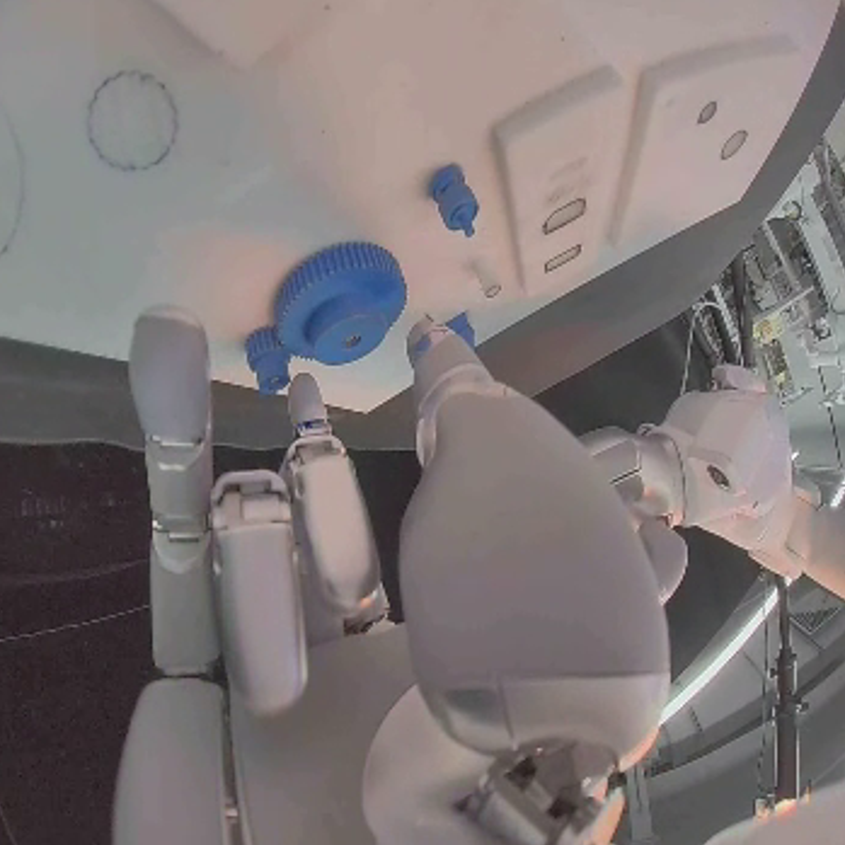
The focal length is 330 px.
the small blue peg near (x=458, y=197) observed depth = 10 centimetres
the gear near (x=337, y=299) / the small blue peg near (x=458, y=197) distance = 6 centimetres
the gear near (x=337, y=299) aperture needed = 6 centimetres
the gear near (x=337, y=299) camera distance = 13 centimetres
